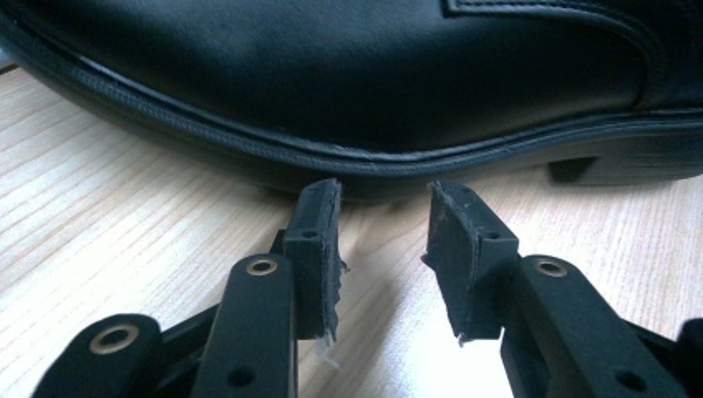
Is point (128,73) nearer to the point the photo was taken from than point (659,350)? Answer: No
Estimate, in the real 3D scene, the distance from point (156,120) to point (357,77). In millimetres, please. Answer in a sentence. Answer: It comes to 59 mm.
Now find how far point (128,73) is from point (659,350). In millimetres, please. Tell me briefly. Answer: approx 137 mm
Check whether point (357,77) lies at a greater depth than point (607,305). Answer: Yes
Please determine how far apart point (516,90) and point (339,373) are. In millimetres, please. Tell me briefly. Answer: Close to 99 mm.
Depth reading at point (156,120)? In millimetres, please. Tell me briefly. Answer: Estimated at 103 mm.
